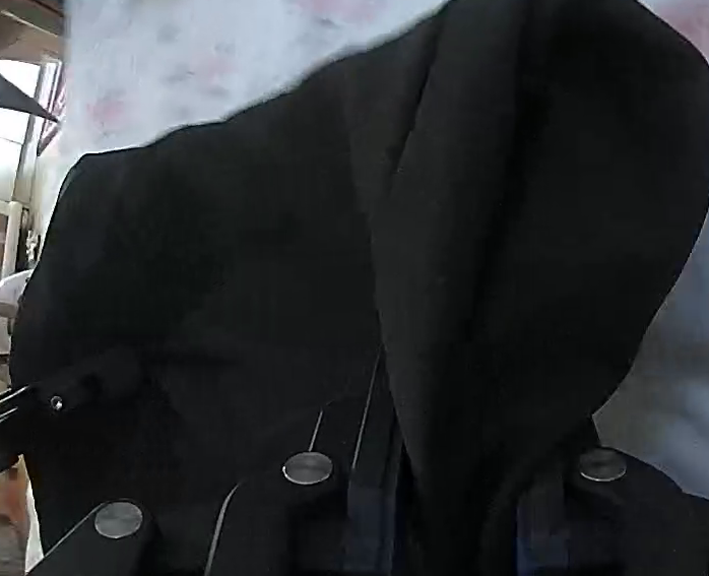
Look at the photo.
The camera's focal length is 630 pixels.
How far off is pixel (x=139, y=116) from whoever took this picture? Report lengths in m.
=> ~0.324 m
Kindly provide the distance between pixel (x=222, y=452) and pixel (x=91, y=34). Report lengths in m.
=> ~0.360 m
What's the as-the-crow-flies distance from pixel (x=241, y=513) to pixel (x=635, y=297)? Report lengths in m.
=> ~0.069 m
Checking: how far is pixel (x=139, y=116) from pixel (x=17, y=4)? Report lengths in m.
=> ~0.272 m
depth of pixel (x=241, y=513)
Report lengths in m.
=> ~0.077 m
What's nearer the camera in this picture, pixel (x=17, y=4) or pixel (x=635, y=297)?
=> Pixel (x=635, y=297)
